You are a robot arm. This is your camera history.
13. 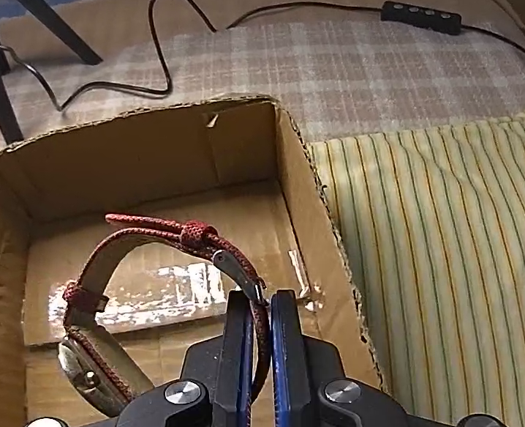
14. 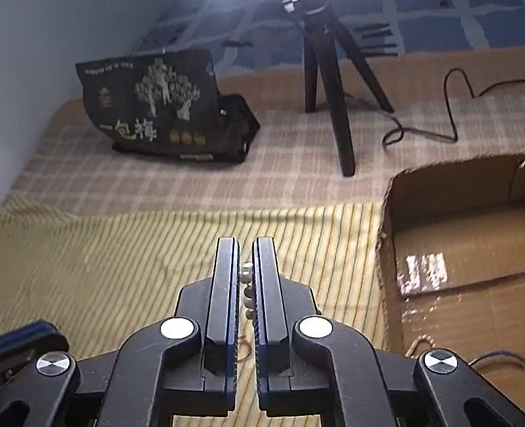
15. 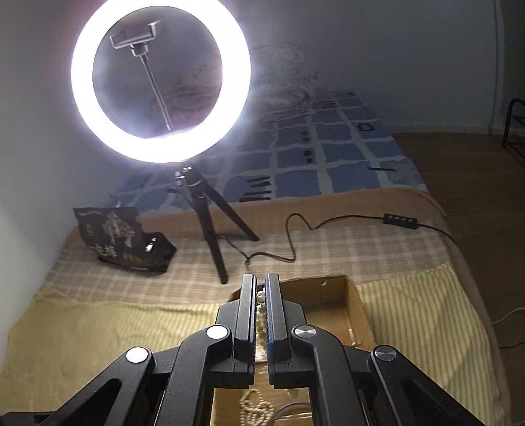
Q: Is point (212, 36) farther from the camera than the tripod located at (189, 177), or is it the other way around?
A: tripod located at (189, 177)
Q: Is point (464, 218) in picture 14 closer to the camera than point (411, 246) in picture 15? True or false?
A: True.
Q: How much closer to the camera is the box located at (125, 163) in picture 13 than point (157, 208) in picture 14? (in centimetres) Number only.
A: 24.3
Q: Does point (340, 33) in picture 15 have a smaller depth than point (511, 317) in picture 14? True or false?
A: False.
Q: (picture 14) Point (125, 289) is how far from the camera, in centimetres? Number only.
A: 40.9
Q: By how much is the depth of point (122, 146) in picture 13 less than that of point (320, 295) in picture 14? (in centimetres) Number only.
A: 12.8
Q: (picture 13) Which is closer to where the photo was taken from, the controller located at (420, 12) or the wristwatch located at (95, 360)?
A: wristwatch
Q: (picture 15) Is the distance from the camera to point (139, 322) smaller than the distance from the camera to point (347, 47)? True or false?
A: True.
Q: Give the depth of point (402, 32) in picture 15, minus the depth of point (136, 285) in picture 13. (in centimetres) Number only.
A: 84.8
